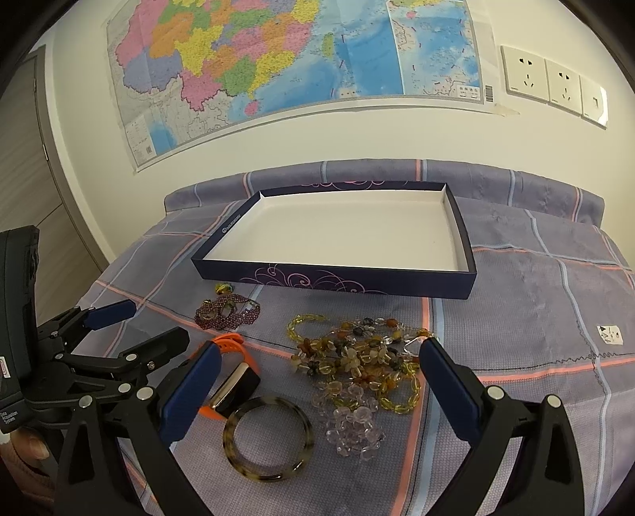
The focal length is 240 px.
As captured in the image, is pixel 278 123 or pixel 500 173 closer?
pixel 500 173

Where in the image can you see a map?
(297, 59)

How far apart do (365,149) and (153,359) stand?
41.3 cm

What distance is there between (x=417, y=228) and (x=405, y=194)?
0.240 ft

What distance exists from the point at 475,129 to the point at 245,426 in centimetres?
47.5

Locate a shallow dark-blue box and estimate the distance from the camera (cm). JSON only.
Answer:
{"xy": [337, 278], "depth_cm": 20.9}

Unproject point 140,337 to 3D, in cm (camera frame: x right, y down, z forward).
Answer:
(-20.5, 7.3, 21.7)

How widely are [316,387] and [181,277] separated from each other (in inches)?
9.37

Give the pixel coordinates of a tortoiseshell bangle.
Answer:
(268, 436)

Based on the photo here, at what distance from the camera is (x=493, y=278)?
191 millimetres

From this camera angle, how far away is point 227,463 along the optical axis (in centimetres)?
11.7

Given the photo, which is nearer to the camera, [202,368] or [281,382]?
[202,368]

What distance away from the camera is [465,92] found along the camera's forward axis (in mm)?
245

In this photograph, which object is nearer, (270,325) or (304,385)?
(304,385)

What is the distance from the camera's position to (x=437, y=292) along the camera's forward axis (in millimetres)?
186

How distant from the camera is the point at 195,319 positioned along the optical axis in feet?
0.740

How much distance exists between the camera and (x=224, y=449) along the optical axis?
125mm

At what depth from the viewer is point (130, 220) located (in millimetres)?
771

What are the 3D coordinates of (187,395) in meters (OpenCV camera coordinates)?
(-0.048, 0.044, 0.071)

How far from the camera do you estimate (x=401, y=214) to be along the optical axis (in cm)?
29.7
